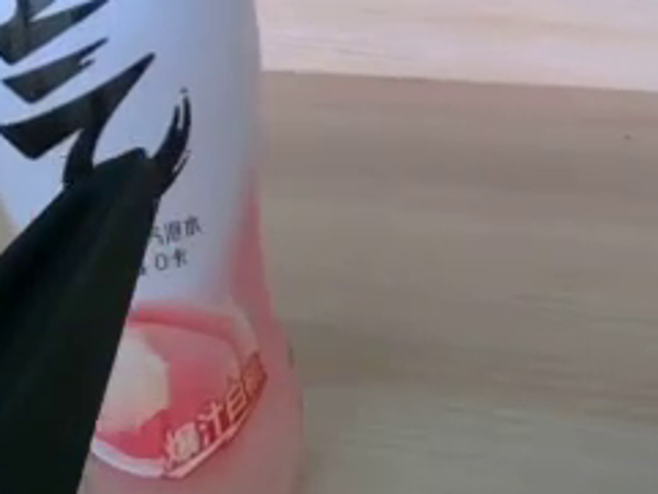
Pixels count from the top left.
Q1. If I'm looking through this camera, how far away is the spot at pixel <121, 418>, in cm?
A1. 22.4 centimeters

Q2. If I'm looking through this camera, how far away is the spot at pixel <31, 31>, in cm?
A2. 16.8 centimeters

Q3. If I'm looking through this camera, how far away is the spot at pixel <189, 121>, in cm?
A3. 18.7 centimeters

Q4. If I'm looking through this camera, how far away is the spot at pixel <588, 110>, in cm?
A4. 49.0 centimeters

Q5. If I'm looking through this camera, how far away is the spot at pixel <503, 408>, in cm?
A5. 30.2 centimeters

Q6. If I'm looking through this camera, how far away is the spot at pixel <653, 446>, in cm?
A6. 28.0 centimeters

